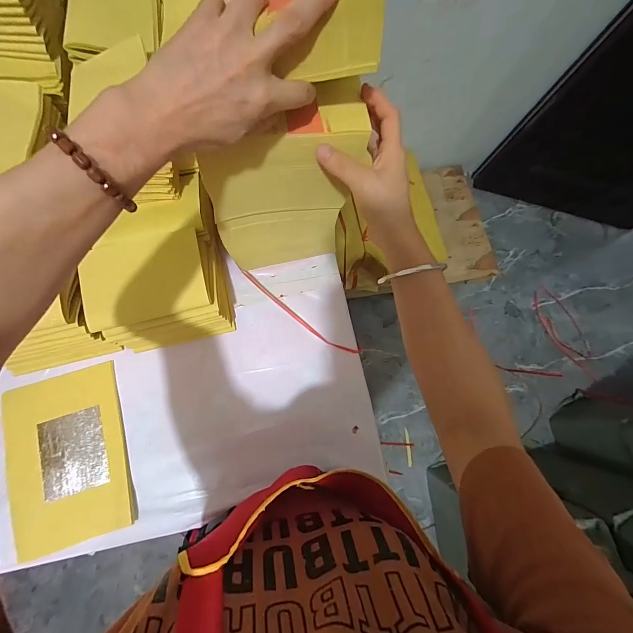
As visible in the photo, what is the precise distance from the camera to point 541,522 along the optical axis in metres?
0.236

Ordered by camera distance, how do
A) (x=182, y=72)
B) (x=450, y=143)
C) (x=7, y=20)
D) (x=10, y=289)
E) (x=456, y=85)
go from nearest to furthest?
(x=10, y=289) → (x=182, y=72) → (x=7, y=20) → (x=456, y=85) → (x=450, y=143)

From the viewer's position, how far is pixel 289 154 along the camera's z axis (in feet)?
0.925

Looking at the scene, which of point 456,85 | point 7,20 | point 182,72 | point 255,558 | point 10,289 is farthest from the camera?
point 456,85

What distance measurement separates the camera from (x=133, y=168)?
184 mm

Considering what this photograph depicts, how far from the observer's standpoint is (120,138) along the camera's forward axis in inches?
6.94

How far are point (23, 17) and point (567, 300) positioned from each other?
2002 mm

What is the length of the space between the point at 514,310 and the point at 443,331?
1.499 meters

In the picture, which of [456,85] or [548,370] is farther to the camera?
[548,370]

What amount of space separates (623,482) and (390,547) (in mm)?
1334

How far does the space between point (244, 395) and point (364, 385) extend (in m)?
0.185

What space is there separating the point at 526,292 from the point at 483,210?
0.502 m

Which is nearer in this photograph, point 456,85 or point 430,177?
point 456,85

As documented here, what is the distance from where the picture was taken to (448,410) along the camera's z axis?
12.31 inches

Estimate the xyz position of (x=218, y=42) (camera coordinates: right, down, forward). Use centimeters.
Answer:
(-6.2, -17.1, 18.3)

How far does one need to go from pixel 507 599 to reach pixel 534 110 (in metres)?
1.598

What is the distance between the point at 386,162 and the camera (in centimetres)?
27.9

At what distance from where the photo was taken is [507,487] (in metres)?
0.256

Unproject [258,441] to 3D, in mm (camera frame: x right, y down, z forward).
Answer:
(-88, 180, 484)

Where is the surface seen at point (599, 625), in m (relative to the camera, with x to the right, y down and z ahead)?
(0.144, 0.158, 0.193)

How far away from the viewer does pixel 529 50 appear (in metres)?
1.060

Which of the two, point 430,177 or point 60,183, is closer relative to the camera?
point 60,183

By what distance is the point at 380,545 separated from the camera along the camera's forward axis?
0.238 m
